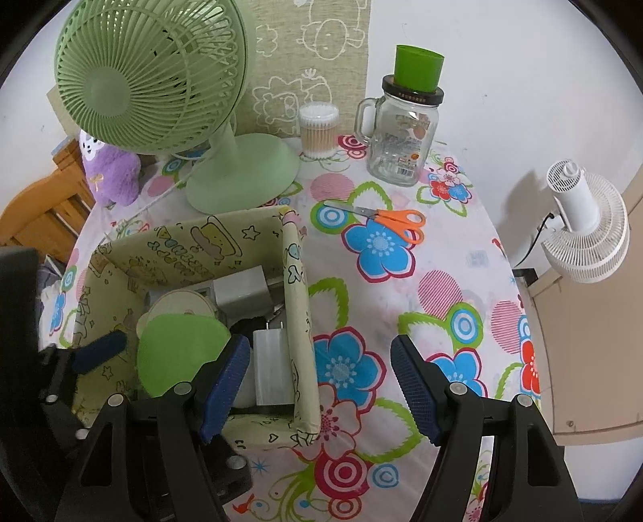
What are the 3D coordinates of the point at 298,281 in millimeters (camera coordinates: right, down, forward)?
(-12, 4, 145)

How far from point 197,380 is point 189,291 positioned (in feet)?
0.47

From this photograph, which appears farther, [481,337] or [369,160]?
[369,160]

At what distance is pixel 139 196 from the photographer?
0.33 metres

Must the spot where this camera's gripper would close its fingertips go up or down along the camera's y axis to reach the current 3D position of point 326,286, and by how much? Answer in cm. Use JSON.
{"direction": "up", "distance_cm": 2.5}

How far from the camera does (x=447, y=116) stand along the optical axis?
339mm

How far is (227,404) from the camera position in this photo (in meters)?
0.08

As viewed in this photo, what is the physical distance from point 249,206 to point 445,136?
387 mm

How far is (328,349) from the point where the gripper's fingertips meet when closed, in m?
0.10

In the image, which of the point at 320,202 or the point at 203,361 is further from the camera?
the point at 320,202

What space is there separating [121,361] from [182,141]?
0.720 feet

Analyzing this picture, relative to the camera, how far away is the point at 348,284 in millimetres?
248

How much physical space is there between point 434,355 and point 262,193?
0.900ft

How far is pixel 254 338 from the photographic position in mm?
173

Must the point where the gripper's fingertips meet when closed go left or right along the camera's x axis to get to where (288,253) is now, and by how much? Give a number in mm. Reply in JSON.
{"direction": "left", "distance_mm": 21}

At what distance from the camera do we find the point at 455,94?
0.30 metres

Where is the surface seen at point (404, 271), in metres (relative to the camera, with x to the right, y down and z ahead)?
(0.090, -0.004, 0.252)

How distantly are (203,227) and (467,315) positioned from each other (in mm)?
262

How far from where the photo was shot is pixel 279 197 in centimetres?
30.7

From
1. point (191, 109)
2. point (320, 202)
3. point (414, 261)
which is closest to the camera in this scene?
point (191, 109)

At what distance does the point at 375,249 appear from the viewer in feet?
0.87

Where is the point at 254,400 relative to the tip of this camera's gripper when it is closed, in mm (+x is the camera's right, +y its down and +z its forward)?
(-48, 54, 28)

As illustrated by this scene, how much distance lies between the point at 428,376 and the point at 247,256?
0.17 m

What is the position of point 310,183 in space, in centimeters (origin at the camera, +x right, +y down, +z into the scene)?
(-1.3, -12.3, 31.7)

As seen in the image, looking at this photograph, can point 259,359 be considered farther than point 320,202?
No

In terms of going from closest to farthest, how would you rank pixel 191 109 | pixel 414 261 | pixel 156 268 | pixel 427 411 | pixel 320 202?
pixel 427 411, pixel 191 109, pixel 156 268, pixel 414 261, pixel 320 202

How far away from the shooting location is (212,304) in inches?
7.94
